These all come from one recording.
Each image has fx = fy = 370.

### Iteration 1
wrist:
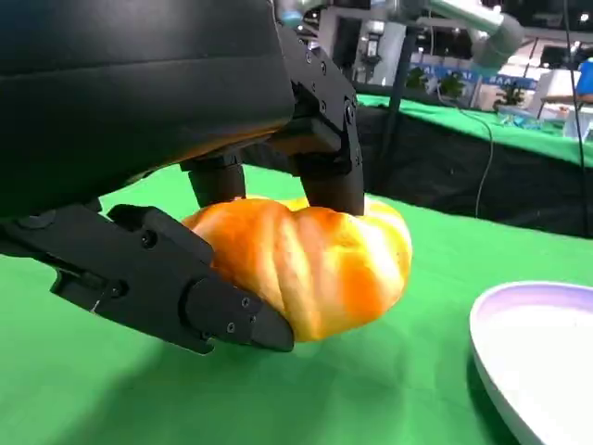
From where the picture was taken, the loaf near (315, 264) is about 125 mm away.
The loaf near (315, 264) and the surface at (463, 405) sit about 108 mm from each other.
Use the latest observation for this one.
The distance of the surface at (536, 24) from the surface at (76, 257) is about 6133 mm.
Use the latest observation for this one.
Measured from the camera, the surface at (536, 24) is 4685 mm away.

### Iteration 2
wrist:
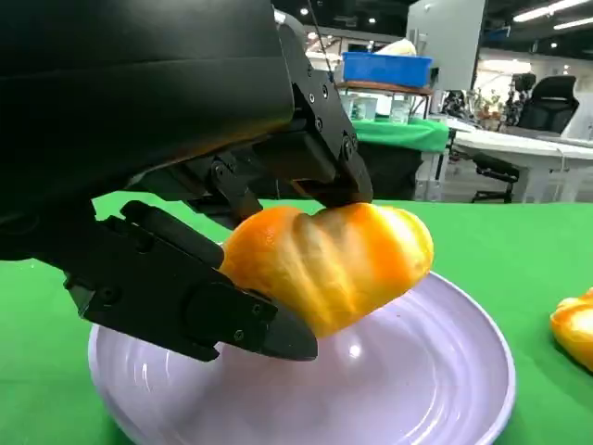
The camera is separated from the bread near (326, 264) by 133 mm.

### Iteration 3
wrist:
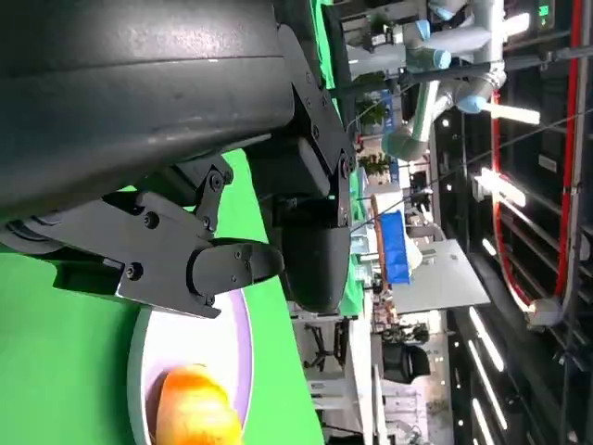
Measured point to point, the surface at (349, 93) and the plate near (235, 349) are 706 mm apart.
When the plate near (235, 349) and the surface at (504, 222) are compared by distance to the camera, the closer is the plate near (235, 349).
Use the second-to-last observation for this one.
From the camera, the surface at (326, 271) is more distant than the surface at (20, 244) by 63 mm.
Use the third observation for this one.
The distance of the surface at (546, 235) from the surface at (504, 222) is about 898 mm.
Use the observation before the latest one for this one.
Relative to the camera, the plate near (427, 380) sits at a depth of 176 mm.
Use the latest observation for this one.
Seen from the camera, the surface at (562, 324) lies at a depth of 4529 mm.
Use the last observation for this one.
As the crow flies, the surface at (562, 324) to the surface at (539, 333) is 621 mm.
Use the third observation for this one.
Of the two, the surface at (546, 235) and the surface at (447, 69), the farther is the surface at (546, 235).
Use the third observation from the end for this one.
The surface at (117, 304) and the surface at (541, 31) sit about 6122 mm from each other.
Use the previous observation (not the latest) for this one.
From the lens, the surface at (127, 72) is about 61 mm away.
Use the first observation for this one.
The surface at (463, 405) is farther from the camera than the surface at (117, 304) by 87 mm.
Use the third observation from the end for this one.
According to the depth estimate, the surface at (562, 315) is 233 mm from the camera.
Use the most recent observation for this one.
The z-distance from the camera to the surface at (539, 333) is 5078 mm.
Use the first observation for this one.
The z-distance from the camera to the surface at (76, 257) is 73 mm.
